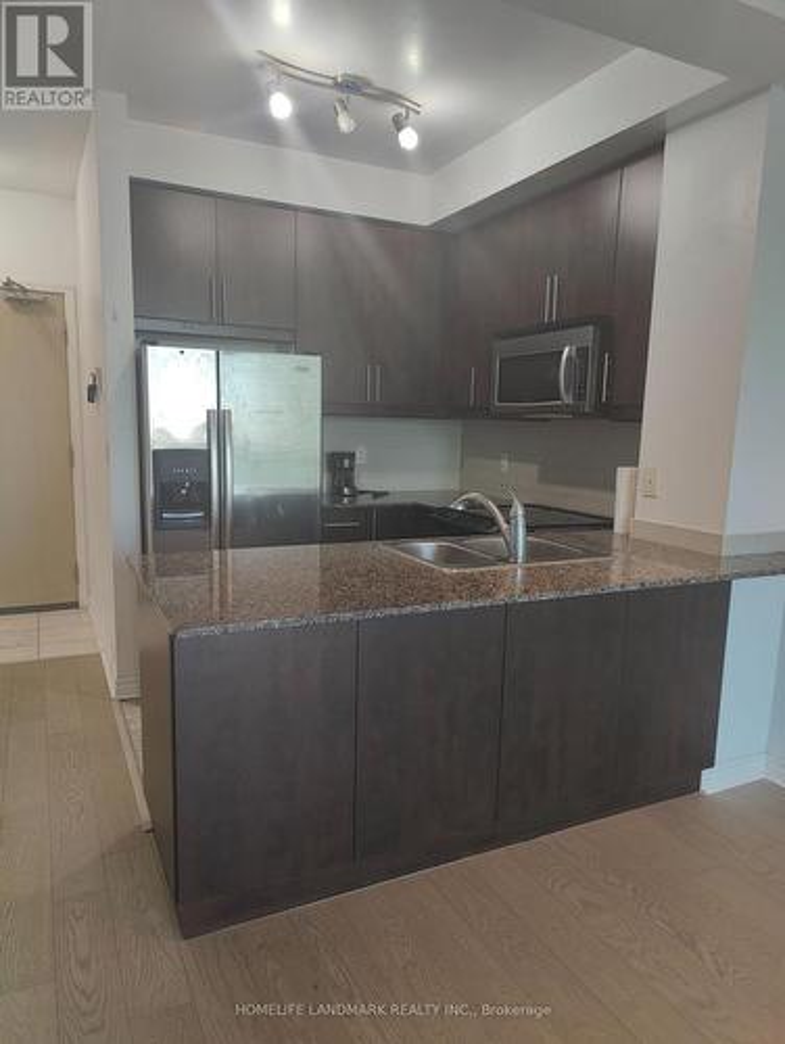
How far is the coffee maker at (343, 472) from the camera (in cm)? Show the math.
Endpoints: (340, 451), (342, 501)
Actual size ≈ 30.2 cm
Size in pixels = √((342 − 340)² + (501 − 451)²) = 50 px
Focal length ≈ 690 px
Depth = focal length × actual size / size in pixels = 690 × 30.2 / 50 = 416.8 cm
